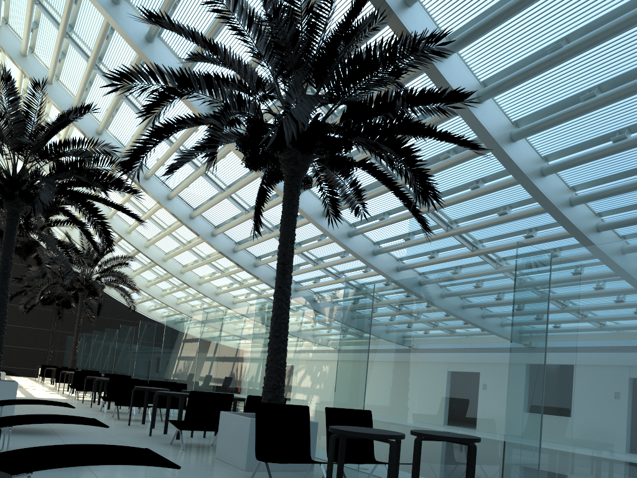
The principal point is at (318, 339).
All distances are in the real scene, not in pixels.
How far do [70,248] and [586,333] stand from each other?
53.2ft

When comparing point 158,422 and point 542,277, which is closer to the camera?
point 542,277

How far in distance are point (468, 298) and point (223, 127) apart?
3454 millimetres

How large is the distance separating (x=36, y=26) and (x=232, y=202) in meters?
7.11

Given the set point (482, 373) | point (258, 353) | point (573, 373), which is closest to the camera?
point (573, 373)

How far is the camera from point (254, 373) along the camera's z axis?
9858 millimetres

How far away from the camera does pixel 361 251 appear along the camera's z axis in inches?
599

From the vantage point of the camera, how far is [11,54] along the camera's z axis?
16.1 meters

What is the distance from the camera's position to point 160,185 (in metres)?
18.4

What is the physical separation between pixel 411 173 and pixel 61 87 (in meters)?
14.5

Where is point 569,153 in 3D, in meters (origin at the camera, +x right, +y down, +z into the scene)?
(4.48, -3.33, 9.67)

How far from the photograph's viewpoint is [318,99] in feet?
20.4

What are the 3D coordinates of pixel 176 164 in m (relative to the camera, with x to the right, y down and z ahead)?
(-2.33, -2.88, 8.92)

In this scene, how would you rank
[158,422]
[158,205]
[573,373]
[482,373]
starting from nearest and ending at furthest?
[573,373], [482,373], [158,422], [158,205]

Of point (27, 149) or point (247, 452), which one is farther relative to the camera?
point (27, 149)

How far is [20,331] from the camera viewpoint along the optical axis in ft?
107

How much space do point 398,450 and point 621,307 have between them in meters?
2.32

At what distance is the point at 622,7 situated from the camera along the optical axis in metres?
7.17

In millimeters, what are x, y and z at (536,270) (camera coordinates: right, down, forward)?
(2102, -670, 5230)

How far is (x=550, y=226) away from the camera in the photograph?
11.9 m

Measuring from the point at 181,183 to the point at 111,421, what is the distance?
915cm

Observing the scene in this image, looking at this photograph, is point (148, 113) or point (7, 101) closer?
point (148, 113)

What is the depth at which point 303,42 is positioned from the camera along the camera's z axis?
661 cm
